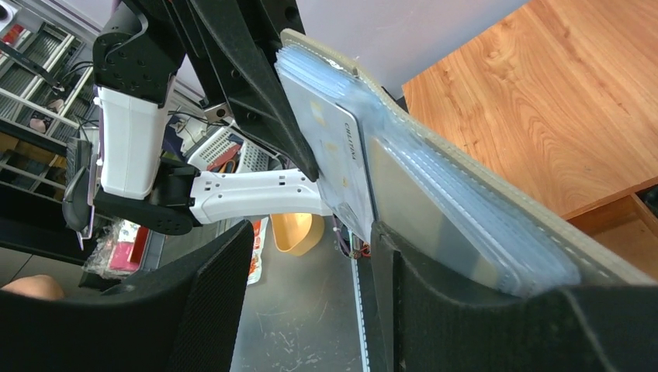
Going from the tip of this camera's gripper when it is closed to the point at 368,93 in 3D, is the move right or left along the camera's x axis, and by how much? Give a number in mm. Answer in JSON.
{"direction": "right", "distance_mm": 20}

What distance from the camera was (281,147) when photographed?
0.645 ft

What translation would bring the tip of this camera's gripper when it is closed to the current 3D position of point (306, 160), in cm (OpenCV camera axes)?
(-0.4, -3.1, 2.4)

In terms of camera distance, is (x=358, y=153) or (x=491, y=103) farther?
(x=491, y=103)

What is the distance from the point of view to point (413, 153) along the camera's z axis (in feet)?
0.309

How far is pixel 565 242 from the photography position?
70 millimetres

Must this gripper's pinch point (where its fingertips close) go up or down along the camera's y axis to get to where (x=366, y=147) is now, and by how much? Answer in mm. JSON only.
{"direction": "up", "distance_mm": 32}

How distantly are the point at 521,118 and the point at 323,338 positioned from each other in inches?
17.61

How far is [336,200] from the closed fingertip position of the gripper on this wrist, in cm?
3.4

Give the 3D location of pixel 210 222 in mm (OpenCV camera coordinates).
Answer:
(-162, 53, 468)

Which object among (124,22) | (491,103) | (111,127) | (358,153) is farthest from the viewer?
(491,103)

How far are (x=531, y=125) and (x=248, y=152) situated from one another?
23.04 inches

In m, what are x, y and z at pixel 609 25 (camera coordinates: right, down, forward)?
(0.378, -0.212, 0.441)

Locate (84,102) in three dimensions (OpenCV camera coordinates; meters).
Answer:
(-2.676, -0.904, 3.674)

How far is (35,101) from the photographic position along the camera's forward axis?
3.443 metres

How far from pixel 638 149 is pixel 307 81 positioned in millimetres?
420

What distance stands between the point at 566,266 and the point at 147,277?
96 millimetres

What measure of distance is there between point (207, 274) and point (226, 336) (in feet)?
0.098

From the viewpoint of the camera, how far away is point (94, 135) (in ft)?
1.846

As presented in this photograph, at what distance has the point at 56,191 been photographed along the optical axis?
4.014 m

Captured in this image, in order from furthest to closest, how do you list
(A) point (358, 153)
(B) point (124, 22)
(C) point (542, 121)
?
1. (C) point (542, 121)
2. (B) point (124, 22)
3. (A) point (358, 153)

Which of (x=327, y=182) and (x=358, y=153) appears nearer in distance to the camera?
(x=358, y=153)

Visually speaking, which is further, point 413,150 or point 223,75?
point 223,75

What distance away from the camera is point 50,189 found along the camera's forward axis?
3959 mm

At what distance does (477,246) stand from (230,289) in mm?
77

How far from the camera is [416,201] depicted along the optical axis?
0.327ft

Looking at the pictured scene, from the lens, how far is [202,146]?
1002mm
